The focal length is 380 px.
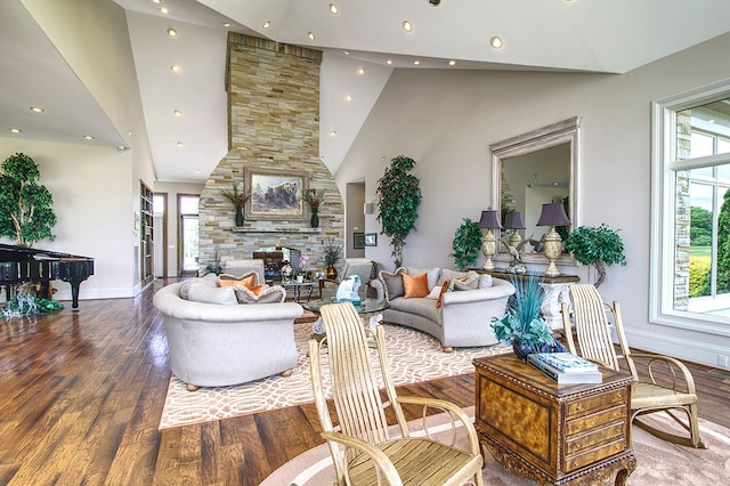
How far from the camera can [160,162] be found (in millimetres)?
11234

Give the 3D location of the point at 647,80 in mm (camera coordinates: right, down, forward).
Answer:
(3131, -1802, 4172)

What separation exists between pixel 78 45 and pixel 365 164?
23.3ft

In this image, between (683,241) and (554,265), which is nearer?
(683,241)

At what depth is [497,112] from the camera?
618 cm

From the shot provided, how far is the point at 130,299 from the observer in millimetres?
7672

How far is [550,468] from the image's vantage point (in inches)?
64.6

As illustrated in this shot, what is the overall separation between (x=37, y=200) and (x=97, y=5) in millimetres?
3561

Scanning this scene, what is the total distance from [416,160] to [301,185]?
8.91 feet

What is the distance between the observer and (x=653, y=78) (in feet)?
13.5

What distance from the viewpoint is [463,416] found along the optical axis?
62.6 inches

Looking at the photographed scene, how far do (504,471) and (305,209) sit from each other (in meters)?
7.42

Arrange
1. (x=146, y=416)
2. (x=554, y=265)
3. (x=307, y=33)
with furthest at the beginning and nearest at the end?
(x=307, y=33), (x=554, y=265), (x=146, y=416)

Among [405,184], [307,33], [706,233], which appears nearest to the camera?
[706,233]

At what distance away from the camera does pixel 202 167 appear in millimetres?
11625

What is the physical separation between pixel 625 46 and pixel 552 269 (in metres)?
2.66

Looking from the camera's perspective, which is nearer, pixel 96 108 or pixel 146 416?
pixel 146 416

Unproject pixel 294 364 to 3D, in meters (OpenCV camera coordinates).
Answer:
(-0.65, 1.13, 3.51)

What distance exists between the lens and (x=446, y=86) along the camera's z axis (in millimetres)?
7383

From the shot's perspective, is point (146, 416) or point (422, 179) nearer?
point (146, 416)

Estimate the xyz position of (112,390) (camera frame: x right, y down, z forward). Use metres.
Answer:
(-2.11, 1.23, 3.14)

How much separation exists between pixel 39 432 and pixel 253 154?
22.0 ft

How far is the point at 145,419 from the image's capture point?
2.65 meters
